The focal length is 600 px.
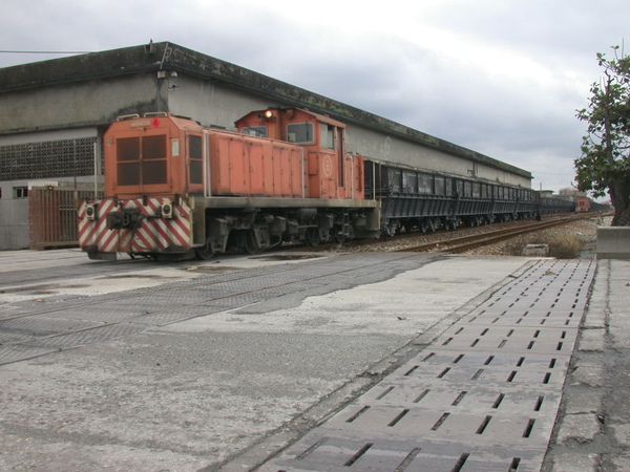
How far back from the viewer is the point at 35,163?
74.7 ft

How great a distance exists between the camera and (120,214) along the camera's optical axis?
1198 centimetres

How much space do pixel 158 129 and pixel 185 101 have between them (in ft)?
28.0

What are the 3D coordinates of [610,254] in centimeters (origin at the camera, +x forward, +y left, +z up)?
(1180, -581, -36)

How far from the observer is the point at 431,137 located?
43.3 m

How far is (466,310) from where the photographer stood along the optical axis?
6281mm

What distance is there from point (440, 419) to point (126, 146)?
11126 millimetres

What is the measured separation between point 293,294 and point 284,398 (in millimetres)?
4079

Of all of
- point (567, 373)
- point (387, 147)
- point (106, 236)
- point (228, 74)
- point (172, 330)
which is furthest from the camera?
point (387, 147)

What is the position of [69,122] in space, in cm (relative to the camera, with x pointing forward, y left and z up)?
(2181, 891, 414)

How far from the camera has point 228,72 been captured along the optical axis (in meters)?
21.8

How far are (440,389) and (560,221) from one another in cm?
3665

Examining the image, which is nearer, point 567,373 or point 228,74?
point 567,373

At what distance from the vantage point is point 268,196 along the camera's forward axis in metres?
14.4

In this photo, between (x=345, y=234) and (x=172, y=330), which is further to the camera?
(x=345, y=234)

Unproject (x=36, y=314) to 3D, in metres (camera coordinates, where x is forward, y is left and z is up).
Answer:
(6.36, 2.95, -0.83)

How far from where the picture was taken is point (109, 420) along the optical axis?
3221 mm

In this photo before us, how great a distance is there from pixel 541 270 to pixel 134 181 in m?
8.26

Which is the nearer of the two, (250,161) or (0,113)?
(250,161)

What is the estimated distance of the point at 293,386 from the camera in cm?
378

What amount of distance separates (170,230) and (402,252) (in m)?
5.38

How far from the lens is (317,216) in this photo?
16.6 meters

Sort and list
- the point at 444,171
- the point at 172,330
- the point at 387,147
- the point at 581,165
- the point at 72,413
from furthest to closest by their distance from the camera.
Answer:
the point at 444,171, the point at 387,147, the point at 581,165, the point at 172,330, the point at 72,413
